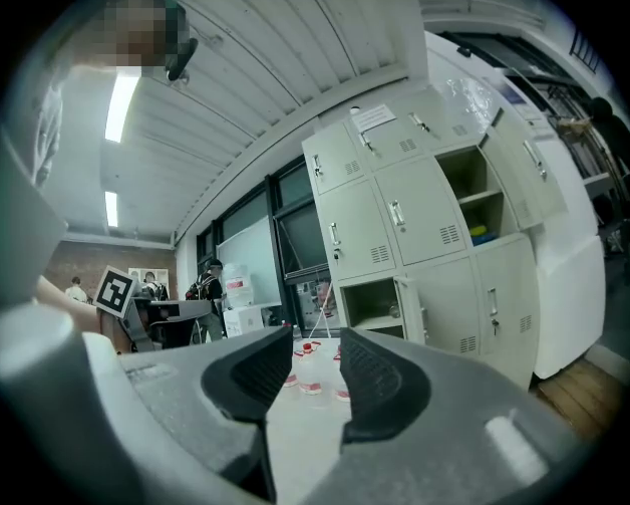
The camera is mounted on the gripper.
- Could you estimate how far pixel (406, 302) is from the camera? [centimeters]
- The camera is 42.8cm from pixel (406, 302).
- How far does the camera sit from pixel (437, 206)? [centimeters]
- Maybe 49.7cm.
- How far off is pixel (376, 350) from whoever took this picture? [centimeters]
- Estimated at 6.8cm.
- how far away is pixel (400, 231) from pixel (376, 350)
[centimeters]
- roughly 61.0cm
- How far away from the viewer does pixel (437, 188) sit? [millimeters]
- Around 495mm.
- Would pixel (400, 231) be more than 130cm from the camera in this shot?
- Nope
